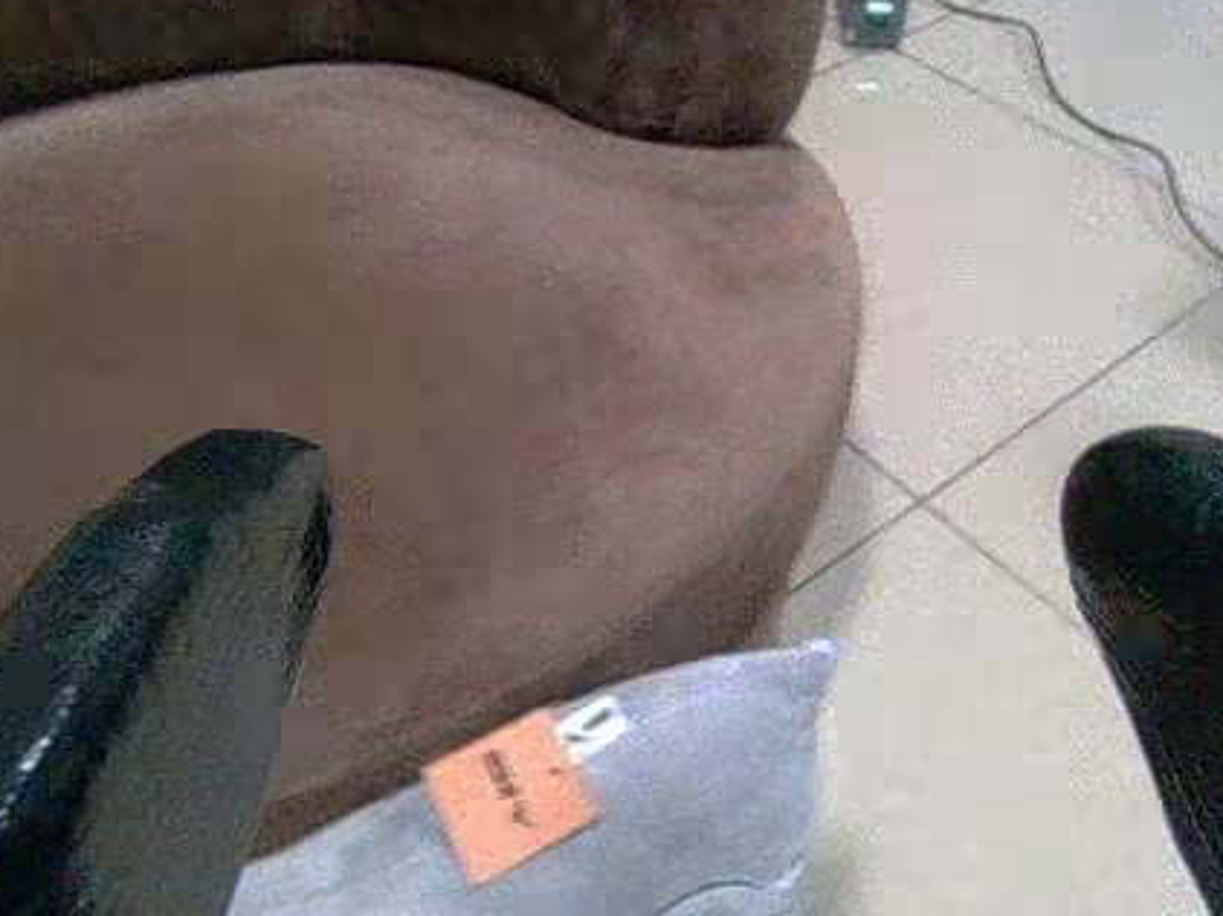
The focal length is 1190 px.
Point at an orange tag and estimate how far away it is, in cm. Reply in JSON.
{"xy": [499, 795], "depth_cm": 43.2}
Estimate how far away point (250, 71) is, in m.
0.84
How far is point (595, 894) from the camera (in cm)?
42.5
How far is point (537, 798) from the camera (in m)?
0.43
